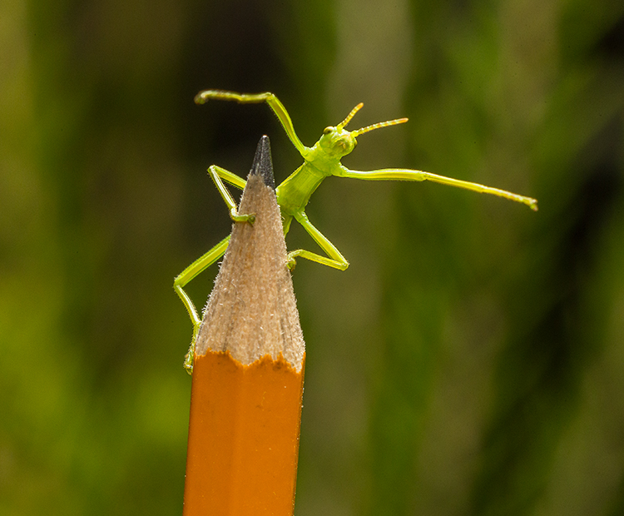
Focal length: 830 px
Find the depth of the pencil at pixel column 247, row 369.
0.054 meters
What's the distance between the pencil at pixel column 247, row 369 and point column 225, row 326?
0.003 meters
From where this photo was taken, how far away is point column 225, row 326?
0.055 meters
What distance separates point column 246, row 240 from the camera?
0.055 meters
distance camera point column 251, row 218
0.055 meters
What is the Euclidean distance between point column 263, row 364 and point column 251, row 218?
0.010 meters
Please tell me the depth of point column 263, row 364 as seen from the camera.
0.054 meters
